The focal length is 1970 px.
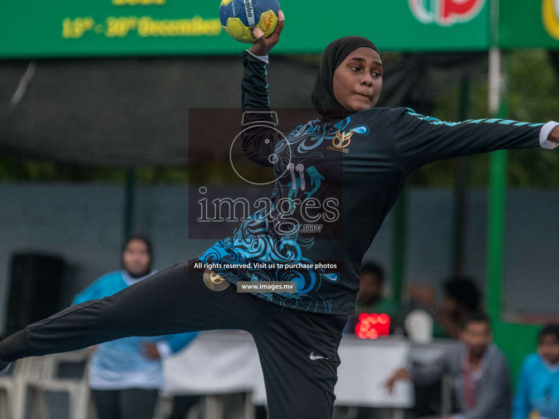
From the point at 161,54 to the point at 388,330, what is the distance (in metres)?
3.17

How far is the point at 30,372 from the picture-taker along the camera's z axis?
61.8ft

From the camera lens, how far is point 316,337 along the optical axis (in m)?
8.35

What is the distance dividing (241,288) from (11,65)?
33.4 ft

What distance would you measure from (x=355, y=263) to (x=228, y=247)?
0.55 meters

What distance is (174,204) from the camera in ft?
72.2

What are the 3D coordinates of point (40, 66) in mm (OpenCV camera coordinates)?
(-2179, -1308, 17963)

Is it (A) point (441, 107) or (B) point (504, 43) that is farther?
(A) point (441, 107)

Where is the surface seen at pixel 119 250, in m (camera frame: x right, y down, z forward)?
(-1.80, 0.46, 22.13)

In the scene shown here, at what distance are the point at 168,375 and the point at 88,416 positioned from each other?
1.26 meters

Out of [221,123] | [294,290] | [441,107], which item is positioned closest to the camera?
[294,290]

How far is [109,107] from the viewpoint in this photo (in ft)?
57.0

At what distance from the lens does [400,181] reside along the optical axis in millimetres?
8394

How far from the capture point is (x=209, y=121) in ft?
51.7

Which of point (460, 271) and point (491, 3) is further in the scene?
point (460, 271)

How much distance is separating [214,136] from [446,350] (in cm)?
286

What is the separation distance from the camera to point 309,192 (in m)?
8.20

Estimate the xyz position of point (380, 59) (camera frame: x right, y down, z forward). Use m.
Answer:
(0.44, -0.65, 8.59)

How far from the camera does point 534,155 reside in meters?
26.0

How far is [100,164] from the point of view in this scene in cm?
1700

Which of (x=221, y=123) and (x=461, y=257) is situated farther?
(x=461, y=257)

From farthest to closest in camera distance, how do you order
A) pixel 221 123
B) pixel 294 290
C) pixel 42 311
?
pixel 42 311
pixel 221 123
pixel 294 290

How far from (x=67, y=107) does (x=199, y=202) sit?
23.6 ft
